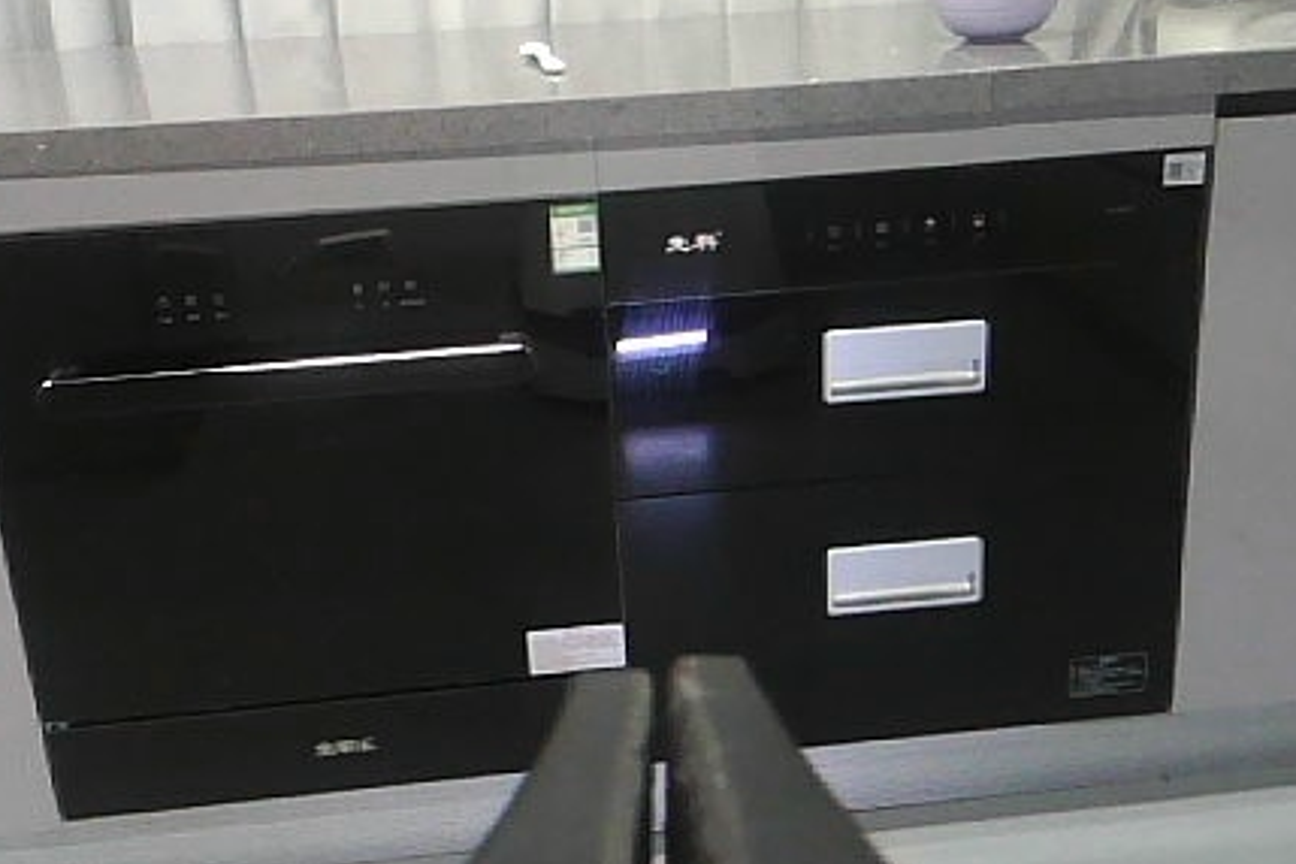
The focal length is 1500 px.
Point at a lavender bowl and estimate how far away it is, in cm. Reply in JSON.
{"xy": [992, 4], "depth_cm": 156.8}
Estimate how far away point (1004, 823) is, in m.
1.669
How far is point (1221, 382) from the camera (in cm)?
151.0
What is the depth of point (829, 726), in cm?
160.0
